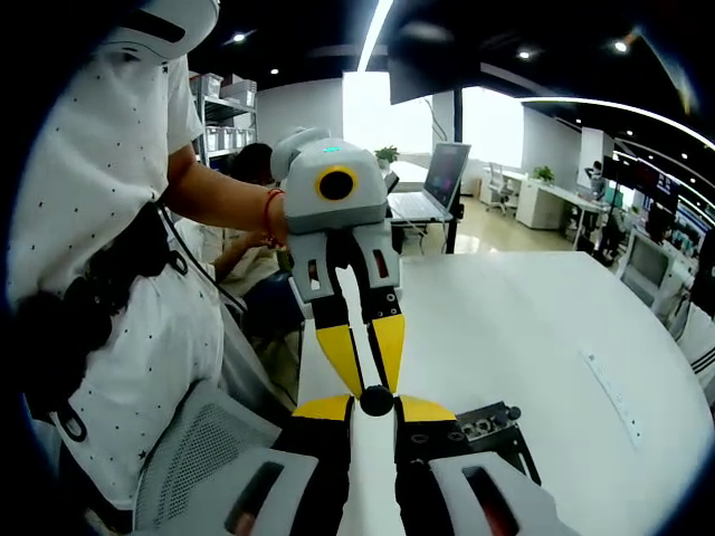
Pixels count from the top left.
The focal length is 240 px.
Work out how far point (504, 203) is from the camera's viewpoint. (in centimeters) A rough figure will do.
Approximately 358 cm.
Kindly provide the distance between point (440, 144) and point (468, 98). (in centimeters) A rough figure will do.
roughly 412 cm
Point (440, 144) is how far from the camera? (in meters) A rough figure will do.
Its depth is about 0.80 m.
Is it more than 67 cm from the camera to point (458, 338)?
no
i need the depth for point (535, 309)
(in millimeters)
Its depth is about 475 mm.
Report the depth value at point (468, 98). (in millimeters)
Maybe 3184 mm.
